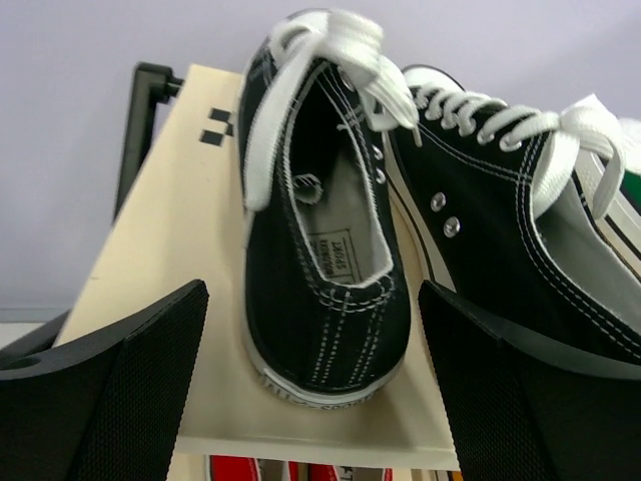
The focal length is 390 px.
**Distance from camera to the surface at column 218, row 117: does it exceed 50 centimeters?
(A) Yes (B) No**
(B) No

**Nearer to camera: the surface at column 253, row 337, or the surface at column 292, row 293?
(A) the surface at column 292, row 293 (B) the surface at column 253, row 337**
(A) the surface at column 292, row 293

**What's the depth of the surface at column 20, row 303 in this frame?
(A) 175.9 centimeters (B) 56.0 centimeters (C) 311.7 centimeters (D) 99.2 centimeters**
(B) 56.0 centimeters

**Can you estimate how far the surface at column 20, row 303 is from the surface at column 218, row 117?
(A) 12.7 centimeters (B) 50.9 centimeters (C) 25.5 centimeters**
(B) 50.9 centimeters

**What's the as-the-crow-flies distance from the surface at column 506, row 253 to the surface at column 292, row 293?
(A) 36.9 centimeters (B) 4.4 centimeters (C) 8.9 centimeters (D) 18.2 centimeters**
(C) 8.9 centimeters

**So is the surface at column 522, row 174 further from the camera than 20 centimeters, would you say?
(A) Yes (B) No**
(B) No

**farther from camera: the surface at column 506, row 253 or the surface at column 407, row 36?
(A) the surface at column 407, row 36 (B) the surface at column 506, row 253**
(A) the surface at column 407, row 36

